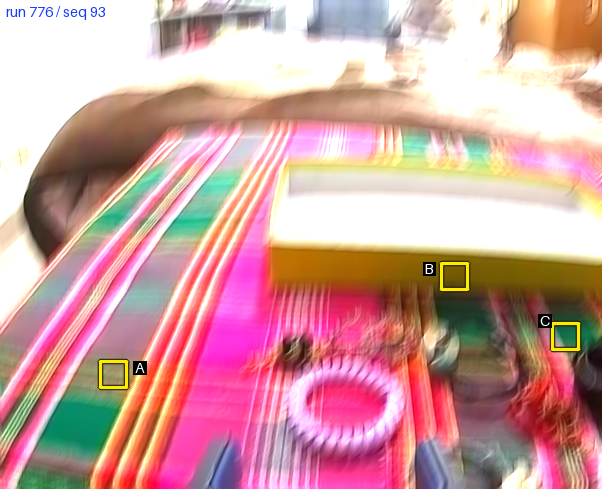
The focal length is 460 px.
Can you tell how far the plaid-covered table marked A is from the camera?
21.8 cm.

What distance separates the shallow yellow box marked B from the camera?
26.8 cm.

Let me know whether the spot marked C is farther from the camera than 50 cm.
No.

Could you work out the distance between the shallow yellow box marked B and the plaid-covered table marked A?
20.5 cm.

